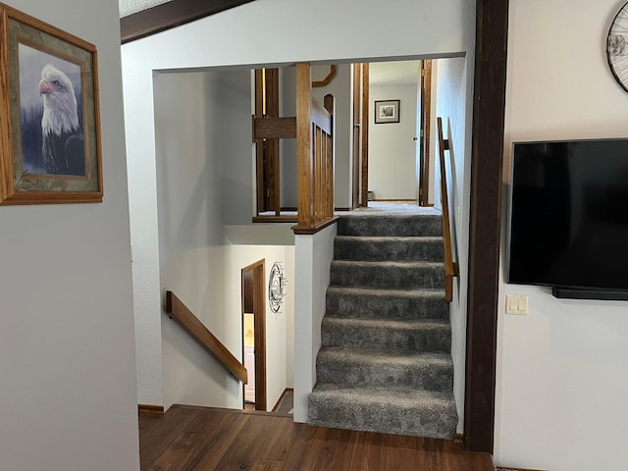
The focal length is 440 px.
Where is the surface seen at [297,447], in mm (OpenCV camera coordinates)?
(-95, 1244, 2570)

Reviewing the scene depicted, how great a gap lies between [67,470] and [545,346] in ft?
7.59

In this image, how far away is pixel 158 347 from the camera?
303cm

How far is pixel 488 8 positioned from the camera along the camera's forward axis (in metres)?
2.25

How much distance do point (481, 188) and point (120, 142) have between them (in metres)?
1.78

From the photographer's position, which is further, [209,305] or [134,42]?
[209,305]

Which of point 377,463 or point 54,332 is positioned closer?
point 54,332

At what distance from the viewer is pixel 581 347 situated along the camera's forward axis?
7.84 ft

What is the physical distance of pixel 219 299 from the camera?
13.8ft

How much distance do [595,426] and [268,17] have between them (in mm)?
2998

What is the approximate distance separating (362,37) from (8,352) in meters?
2.31

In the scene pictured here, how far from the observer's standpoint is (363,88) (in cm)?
666

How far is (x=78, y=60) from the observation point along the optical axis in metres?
1.47

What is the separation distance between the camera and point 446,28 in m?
2.47

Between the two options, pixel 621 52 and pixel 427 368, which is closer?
pixel 621 52

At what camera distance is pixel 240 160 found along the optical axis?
424cm

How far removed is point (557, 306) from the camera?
240cm

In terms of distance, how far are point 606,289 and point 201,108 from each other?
3123mm

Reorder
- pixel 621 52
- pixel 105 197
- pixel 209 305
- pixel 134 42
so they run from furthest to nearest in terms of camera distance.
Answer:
1. pixel 209 305
2. pixel 134 42
3. pixel 621 52
4. pixel 105 197

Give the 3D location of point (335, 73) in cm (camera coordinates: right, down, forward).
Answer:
(27, -207, 559)

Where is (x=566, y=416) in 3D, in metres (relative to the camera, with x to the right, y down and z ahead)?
(1.40, 1.00, 2.43)

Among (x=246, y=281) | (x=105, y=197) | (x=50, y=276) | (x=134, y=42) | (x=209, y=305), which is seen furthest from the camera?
(x=246, y=281)

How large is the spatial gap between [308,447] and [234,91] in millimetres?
3141
